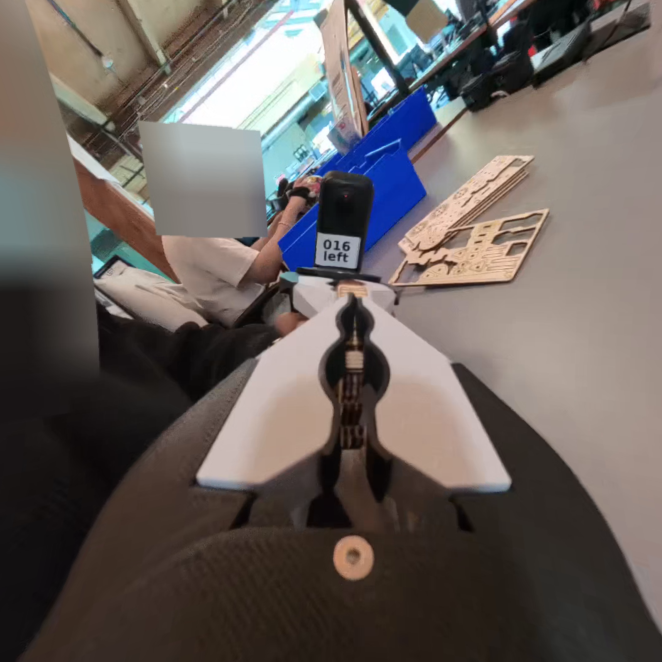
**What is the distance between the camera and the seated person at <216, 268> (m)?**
1.173 metres

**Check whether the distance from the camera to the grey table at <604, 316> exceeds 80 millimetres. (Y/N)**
Y

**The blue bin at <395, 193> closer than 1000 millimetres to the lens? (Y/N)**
Y

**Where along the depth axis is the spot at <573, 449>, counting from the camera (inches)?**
6.3 inches

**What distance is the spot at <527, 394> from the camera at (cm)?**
19.7 centimetres

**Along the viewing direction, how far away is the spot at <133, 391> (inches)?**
12.1 inches

